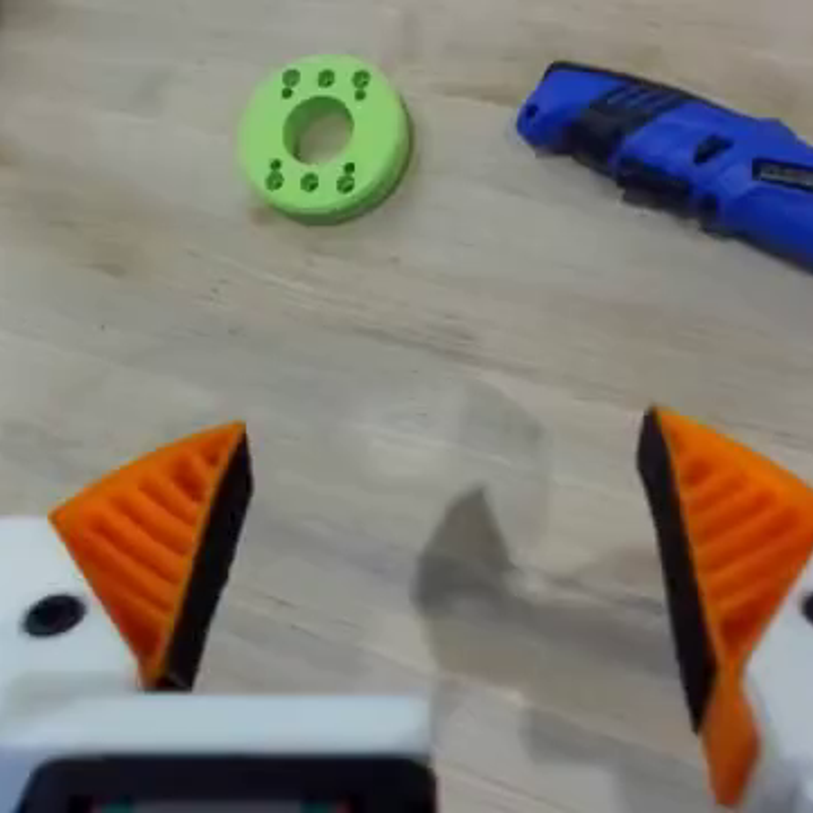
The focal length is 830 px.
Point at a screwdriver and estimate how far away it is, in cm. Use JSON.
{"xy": [748, 175], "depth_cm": 35.8}
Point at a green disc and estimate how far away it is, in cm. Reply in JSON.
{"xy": [326, 138], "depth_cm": 44.4}
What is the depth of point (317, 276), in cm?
43.5
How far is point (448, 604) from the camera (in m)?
0.394
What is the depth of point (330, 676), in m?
0.399
